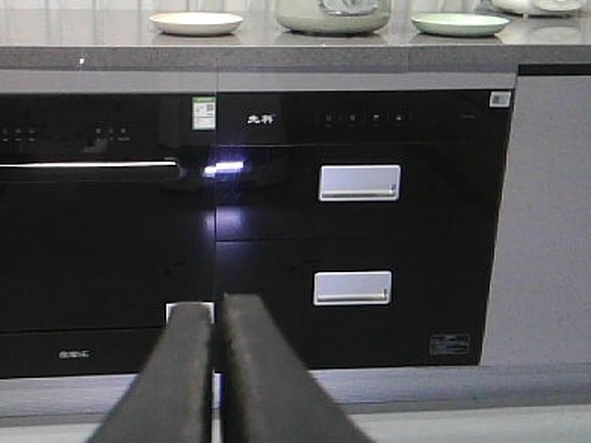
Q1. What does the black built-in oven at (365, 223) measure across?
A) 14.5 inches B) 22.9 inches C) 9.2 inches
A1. B

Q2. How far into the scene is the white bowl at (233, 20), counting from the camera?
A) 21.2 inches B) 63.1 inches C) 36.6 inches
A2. B

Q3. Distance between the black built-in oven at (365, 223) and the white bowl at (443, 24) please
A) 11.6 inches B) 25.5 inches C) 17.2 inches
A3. C

